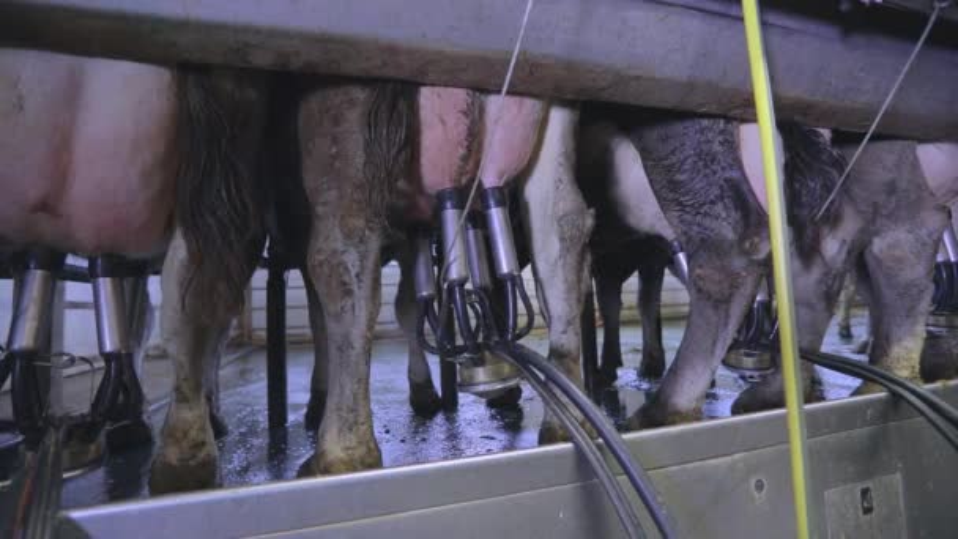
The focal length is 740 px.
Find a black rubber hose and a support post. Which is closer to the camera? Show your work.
Black rubber hose: at (464, 319), depth ≈ 113.4 cm
Support post: at (276, 338), depth ≈ 174.9 cm
Depths: 113.4 < 174.9
Closer: black rubber hose
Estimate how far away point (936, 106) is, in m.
1.360
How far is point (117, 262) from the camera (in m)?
1.170
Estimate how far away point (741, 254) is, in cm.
137.1
